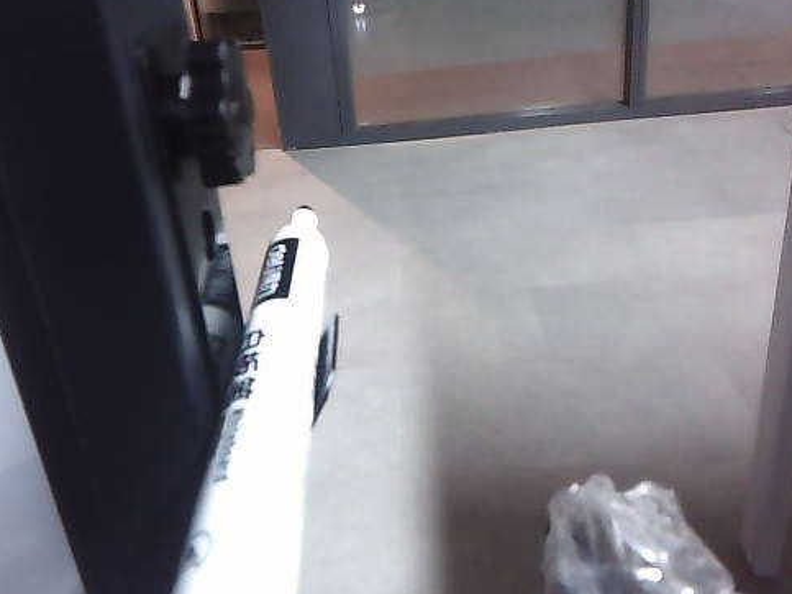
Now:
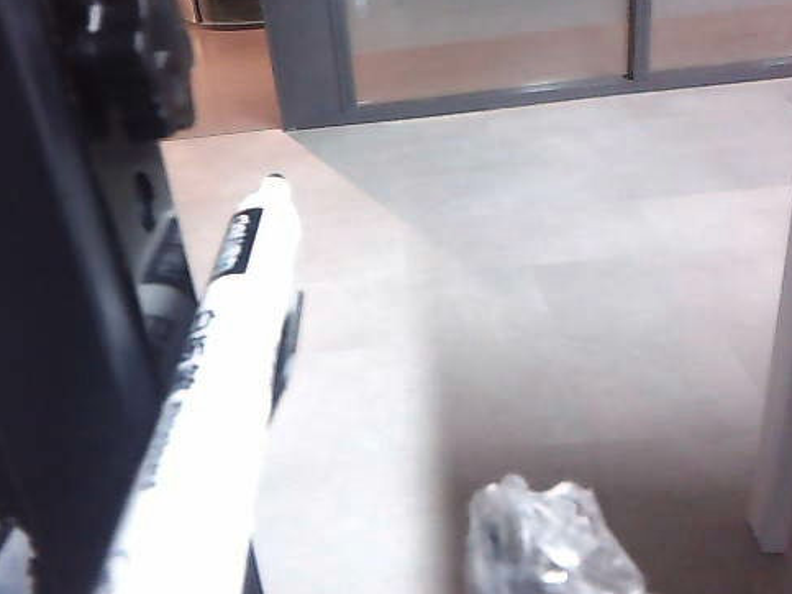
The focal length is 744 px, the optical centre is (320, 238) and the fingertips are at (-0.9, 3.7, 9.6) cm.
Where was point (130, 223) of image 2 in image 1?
[199, 255]
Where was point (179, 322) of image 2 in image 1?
[230, 341]
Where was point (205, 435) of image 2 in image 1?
[262, 439]
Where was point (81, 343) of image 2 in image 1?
[160, 358]
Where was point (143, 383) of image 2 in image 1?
[206, 393]
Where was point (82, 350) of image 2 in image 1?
[161, 364]
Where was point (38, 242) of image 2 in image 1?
[131, 270]
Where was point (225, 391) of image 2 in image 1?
[276, 401]
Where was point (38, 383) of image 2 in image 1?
[122, 391]
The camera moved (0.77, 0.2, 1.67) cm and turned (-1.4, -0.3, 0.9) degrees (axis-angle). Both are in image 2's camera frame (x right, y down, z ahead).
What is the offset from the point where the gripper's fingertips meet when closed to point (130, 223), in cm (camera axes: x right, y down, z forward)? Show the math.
In image 1: (199, 255)
Lens distortion: small
With the camera's turn undone = (199, 255) rotated by (1.4, 0.3, -0.9) degrees = (203, 239)
Shift in x = 203 - 130 = 73 px
Pixels from centre = 203 - 320 = -117 px
Depth = (focal length * move right - pixels from centre * move ahead) / shift = (744 * 0.77 - (-117) * 1.67) / 73 = (572.88 - (-195.39)) / 73 = 768.27 / 73 = 10.5 cm
Right of the camera = (x - centre x) * depth / focal length = (130 - 320) * 10.5 / 744 = -2.7 cm
Down from the camera = (y - centre y) * depth / focal length = (223 - 238) * 10.5 / 744 = -0.2 cm
From the fingertips = (right, down, depth) - fingertips = (-2.7, -0.2, 10.5) - (-0.9, 3.7, 9.6) = (-1.8, -3.9, 0.9) cm
Between the fingers? no
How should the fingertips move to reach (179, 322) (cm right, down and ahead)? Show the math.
In image 1: (230, 341)
Lens distortion: small
With the camera's turn undone = (230, 341) rotated by (1.4, 0.3, -0.9) degrees = (236, 324)
Shift in x = 236 - 179 = 57 px
Pixels from centre = 236 - 320 = -84 px
Depth = (focal length * move right - pixels from centre * move ahead) / shift = (744 * 0.77 - (-84) * 1.67) / 57 = (572.88 - (-140.28)) / 57 = 713.16 / 57 = 12.5 cm
Right of the camera = (x - centre x) * depth / focal length = (179 - 320) * 12.5 / 744 = -2.4 cm
Down from the camera = (y - centre y) * depth / focal length = (322 - 238) * 12.5 / 744 = 1.4 cm
From the fingertips = (right, down, depth) - fingertips = (-2.4, 1.4, 12.5) - (-0.9, 3.7, 9.6) = (-1.5, -2.3, 2.9) cm
Between the fingers? no
